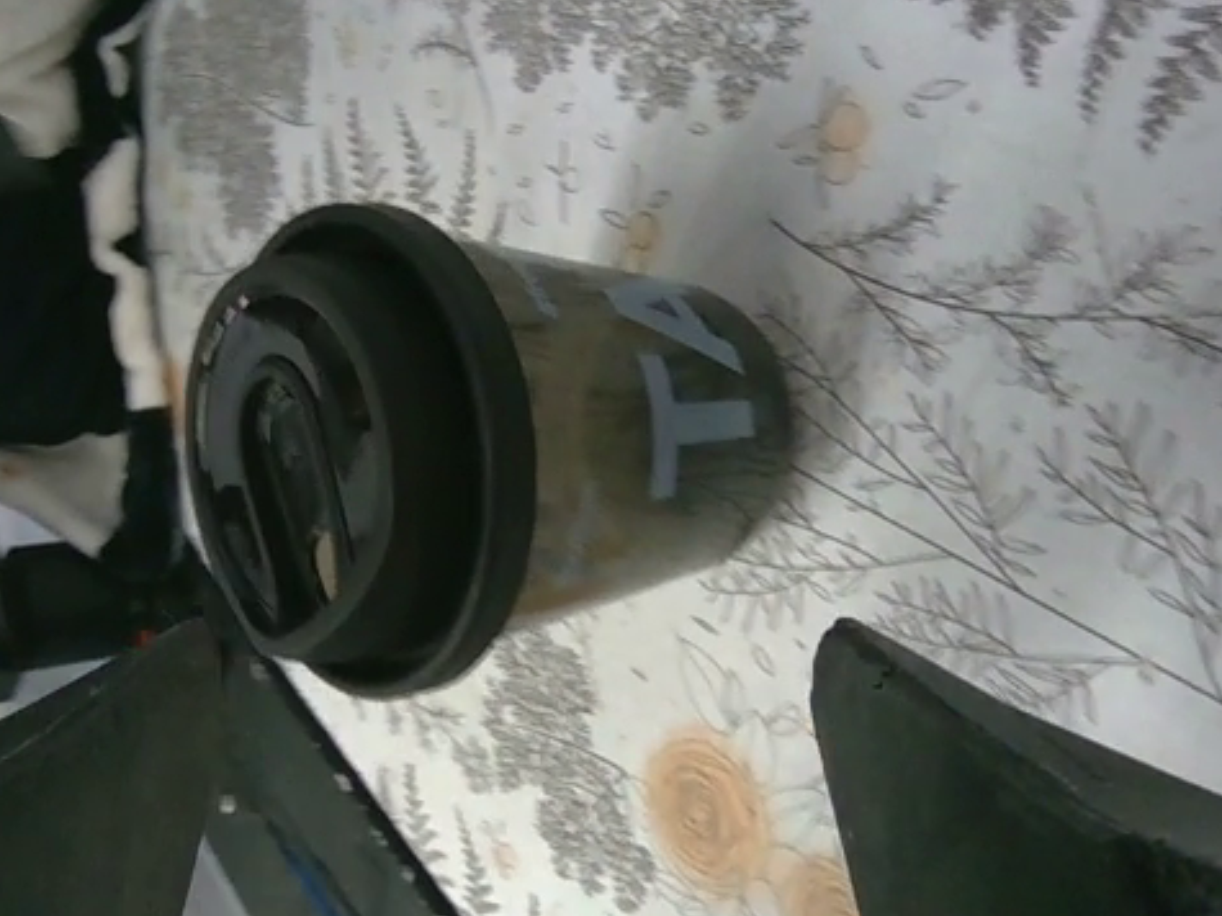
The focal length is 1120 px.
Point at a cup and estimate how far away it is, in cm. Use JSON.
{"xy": [492, 415], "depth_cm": 17.0}
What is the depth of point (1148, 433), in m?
0.19
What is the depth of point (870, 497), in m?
0.23
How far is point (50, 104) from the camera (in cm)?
51.0
